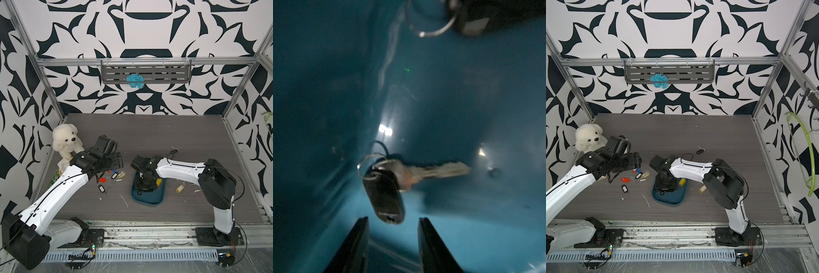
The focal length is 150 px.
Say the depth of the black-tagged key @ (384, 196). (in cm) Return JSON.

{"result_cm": 10}

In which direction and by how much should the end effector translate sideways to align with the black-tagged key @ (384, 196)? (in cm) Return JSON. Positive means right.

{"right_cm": -1}

